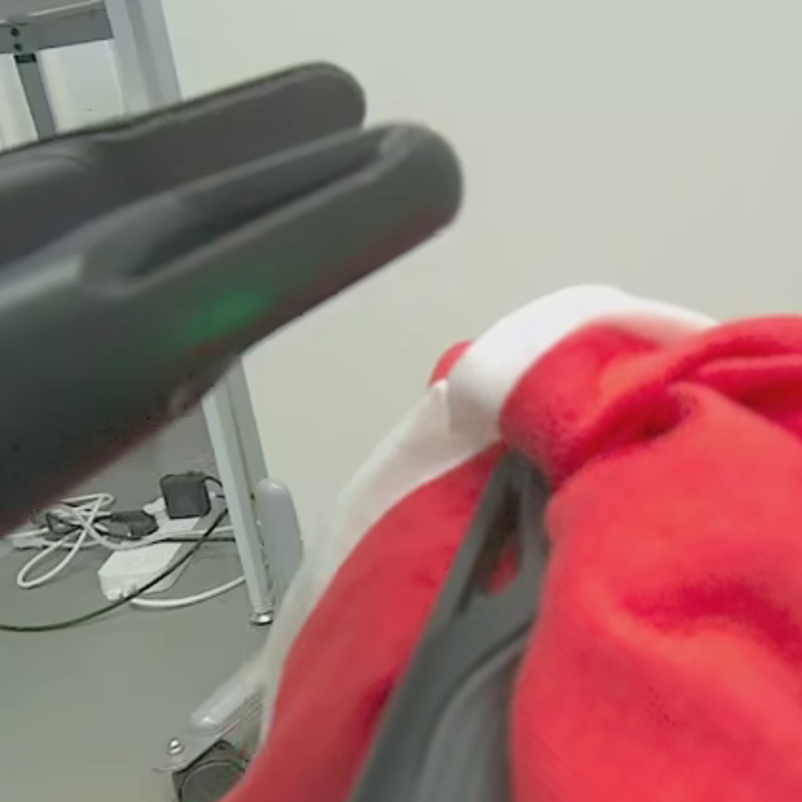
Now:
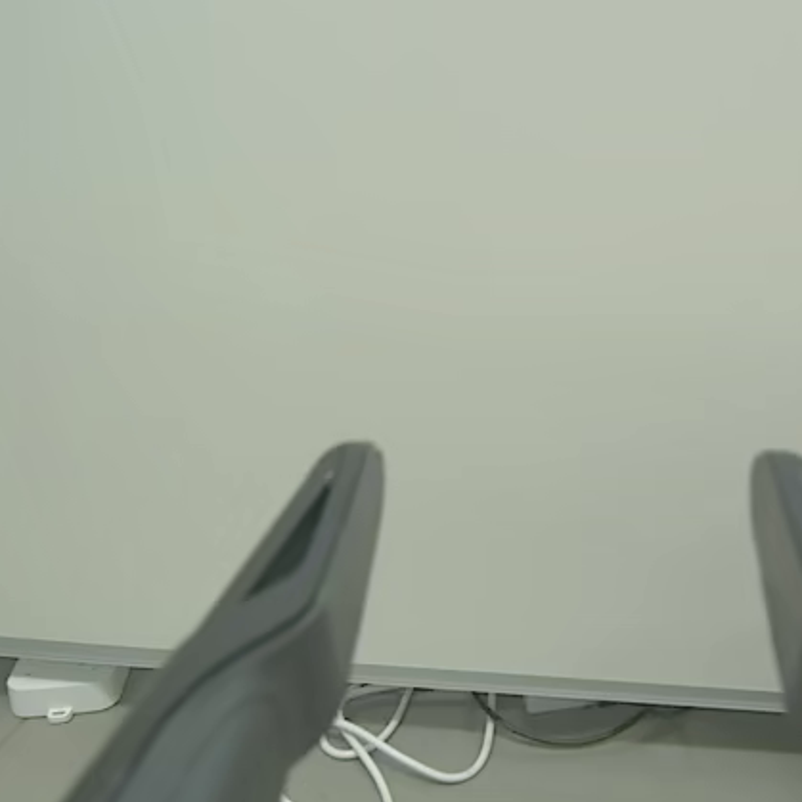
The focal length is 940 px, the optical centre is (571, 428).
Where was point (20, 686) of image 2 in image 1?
hidden
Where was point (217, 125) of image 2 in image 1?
[720, 170]
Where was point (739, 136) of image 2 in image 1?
out of view
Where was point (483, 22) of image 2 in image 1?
out of view
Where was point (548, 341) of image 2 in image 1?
out of view
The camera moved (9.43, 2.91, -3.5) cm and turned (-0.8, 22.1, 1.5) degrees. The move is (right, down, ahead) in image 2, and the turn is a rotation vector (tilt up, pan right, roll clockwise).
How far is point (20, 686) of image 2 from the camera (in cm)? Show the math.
Match in image 1: hidden, so can't triangulate
Depth ≈ 83.2 cm
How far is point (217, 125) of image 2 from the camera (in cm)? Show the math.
Match in image 1: (720, 170)
Lens distortion: small
Corrected for the turn = (720, 170) rotated by (0.8, -22.1, -1.5) degrees = (345, 153)
Shift in x = 345 − 217 = 128 px
Pixels from centre = 345 − 571 = -226 px
Depth = (focal length × move right − pixels from centre × move ahead) ÷ shift = (940 × 9.43 − (-226) × (-3.5)) ÷ 128 = (8864.2 − 791) ÷ 128 = 8073.2 ÷ 128 = 63.1 cm
